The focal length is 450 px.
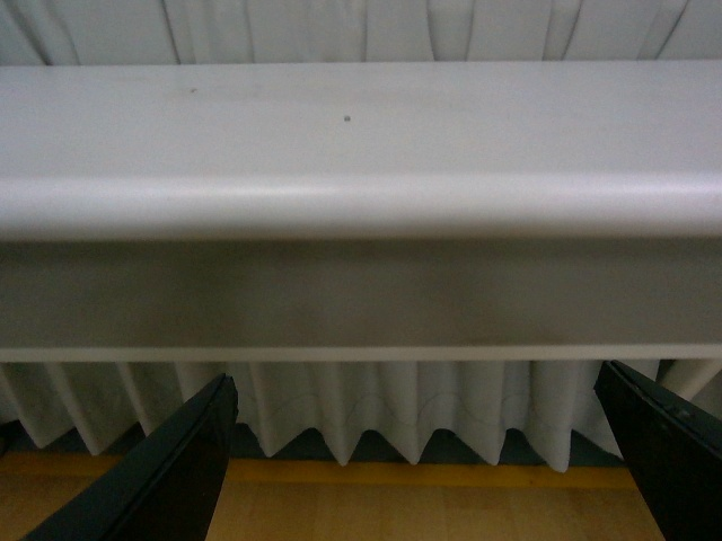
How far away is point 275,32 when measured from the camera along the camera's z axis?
19.53 inches

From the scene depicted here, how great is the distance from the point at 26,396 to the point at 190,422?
0.982m

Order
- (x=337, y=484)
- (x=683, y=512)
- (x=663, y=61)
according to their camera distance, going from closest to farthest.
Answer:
(x=683, y=512) < (x=663, y=61) < (x=337, y=484)

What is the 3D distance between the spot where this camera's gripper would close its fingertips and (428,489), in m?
0.810

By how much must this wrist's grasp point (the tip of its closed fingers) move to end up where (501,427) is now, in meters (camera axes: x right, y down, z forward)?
(0.259, 0.268, 0.754)

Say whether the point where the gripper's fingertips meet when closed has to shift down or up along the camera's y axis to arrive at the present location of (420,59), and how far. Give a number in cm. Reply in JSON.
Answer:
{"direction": "up", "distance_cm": 26.6}

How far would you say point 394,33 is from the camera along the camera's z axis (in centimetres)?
49.1

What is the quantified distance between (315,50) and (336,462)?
0.707 meters

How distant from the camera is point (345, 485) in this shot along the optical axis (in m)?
0.824

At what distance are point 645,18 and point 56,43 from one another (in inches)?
26.13

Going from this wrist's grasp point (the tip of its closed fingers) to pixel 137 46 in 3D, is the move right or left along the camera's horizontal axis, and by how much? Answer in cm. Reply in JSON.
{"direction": "left", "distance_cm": 26.5}

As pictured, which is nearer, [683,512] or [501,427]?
[683,512]

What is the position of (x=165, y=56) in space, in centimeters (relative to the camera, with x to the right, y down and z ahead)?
(-22.9, -25.6, 52.0)

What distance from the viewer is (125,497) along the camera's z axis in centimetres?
6.6

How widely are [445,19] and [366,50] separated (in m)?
0.091

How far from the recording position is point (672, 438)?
7.6 cm

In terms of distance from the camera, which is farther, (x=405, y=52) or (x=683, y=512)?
(x=405, y=52)

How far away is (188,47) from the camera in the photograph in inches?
20.59

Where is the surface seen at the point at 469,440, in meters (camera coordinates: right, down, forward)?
(0.209, 0.317, 0.864)

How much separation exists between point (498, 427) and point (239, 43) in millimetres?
754

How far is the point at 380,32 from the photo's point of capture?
492mm

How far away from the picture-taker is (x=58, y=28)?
0.508m

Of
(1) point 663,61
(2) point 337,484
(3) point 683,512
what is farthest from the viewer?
(2) point 337,484

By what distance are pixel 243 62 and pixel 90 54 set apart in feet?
0.597

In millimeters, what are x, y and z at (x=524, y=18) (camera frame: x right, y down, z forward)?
(184, -292, 504)

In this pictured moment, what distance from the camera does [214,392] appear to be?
91 mm
